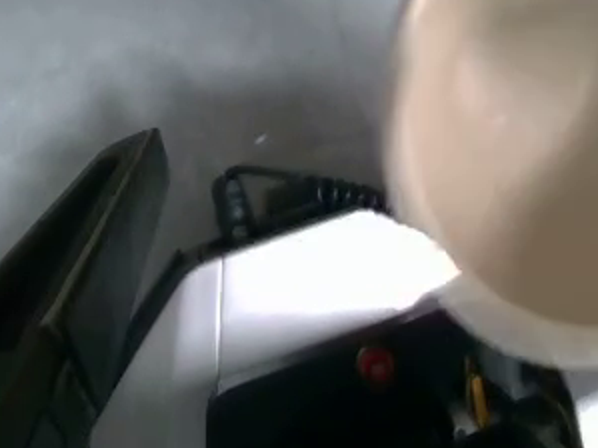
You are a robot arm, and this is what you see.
| nearer the camera, the spot at (239, 11) or the spot at (319, 251) | spot at (319, 251) |
